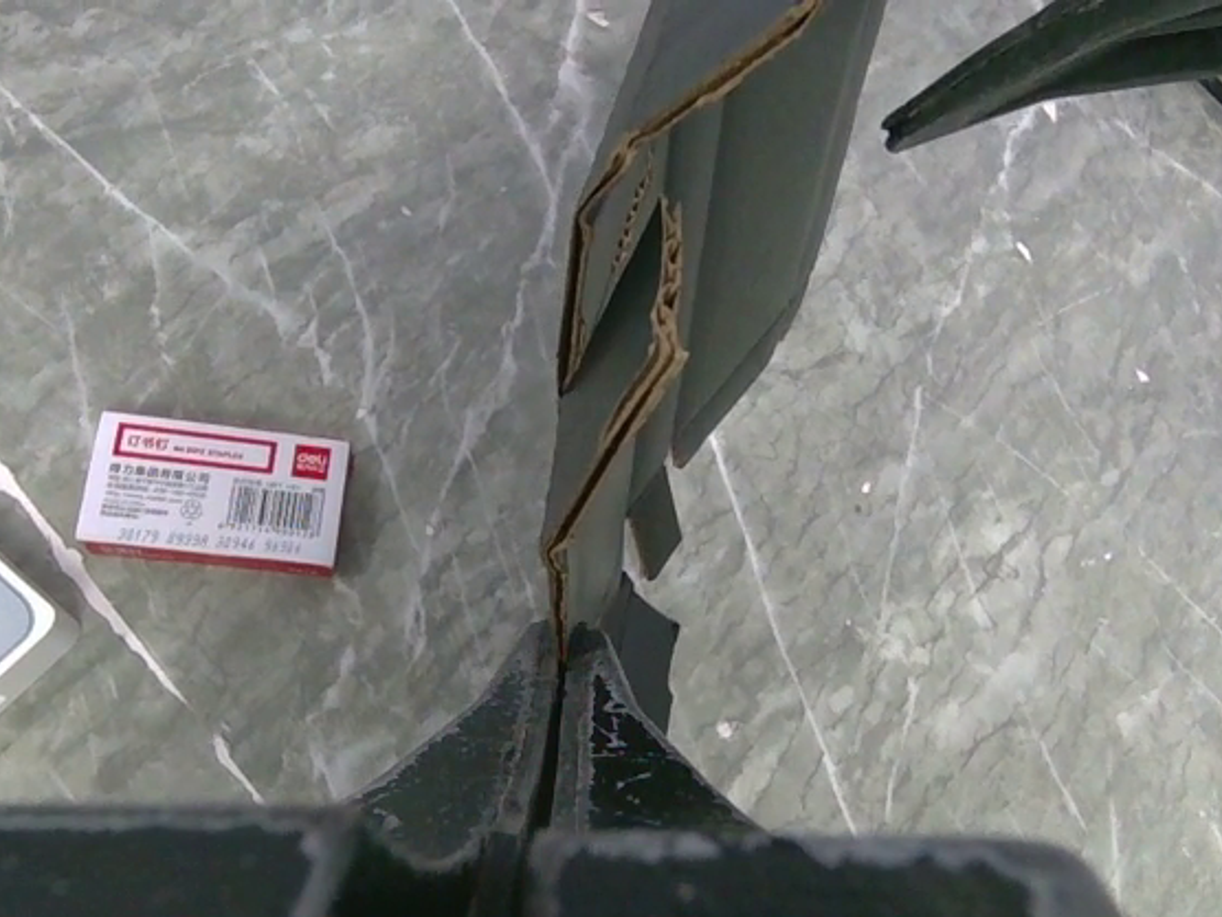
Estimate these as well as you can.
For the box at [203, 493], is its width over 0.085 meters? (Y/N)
N
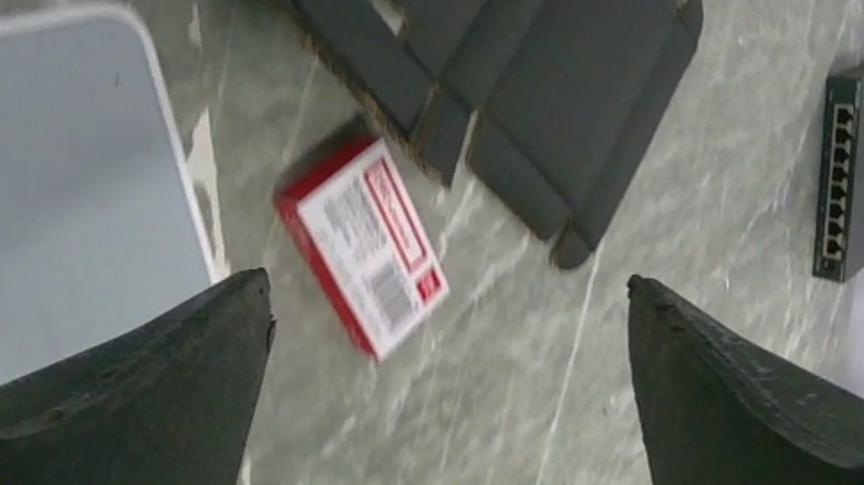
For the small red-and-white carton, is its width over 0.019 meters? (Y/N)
Y
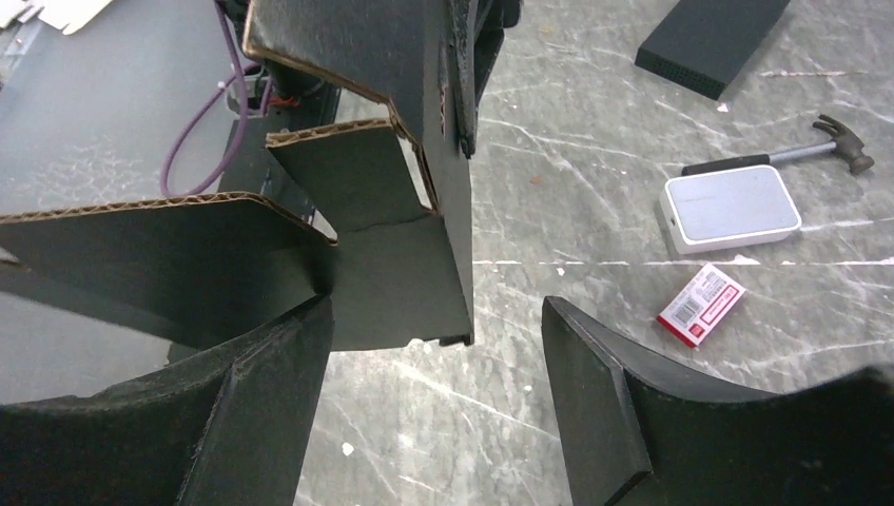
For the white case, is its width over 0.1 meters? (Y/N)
N
